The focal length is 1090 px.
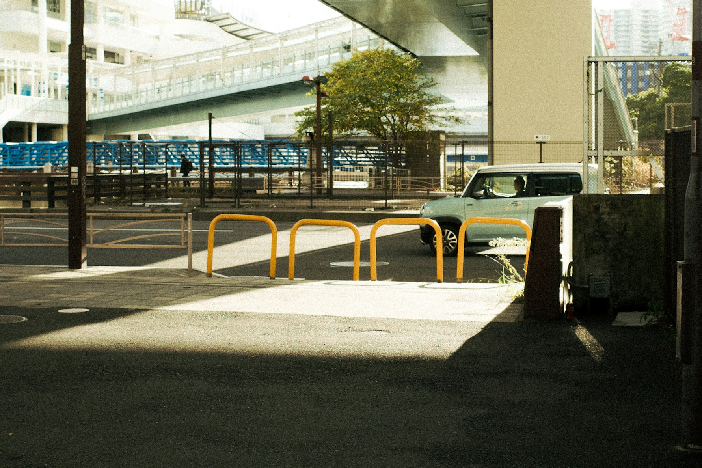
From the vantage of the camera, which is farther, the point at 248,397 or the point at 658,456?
the point at 248,397

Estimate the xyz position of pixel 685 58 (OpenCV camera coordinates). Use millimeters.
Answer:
(3937, -2073, 12719)

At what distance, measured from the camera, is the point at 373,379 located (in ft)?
29.5

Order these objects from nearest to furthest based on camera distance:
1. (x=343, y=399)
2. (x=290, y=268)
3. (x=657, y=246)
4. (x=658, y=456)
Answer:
(x=658, y=456)
(x=343, y=399)
(x=657, y=246)
(x=290, y=268)

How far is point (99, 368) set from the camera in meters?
9.47

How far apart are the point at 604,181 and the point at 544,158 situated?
5.75 m

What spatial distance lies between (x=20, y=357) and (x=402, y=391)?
146 inches

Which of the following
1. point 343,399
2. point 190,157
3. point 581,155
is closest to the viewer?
point 343,399

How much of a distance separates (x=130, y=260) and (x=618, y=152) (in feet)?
29.6

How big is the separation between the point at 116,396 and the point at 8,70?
72589 millimetres

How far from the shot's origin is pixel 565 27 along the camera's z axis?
21321 mm

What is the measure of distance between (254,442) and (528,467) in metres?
1.76

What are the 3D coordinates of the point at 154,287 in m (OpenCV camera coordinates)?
(-2.74, 0.74, 15.19)

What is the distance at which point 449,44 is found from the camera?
50595 mm

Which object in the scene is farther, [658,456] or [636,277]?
[636,277]

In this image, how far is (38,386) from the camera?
873 centimetres

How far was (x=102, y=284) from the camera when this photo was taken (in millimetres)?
15588

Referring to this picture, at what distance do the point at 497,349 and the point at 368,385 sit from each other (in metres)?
2.01

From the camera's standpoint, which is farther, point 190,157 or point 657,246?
point 190,157

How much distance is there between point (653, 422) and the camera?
24.9 feet

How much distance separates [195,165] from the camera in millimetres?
57750

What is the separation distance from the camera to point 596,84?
49.8 ft

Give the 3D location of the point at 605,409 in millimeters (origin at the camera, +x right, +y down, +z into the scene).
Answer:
(1848, 1271, 7956)
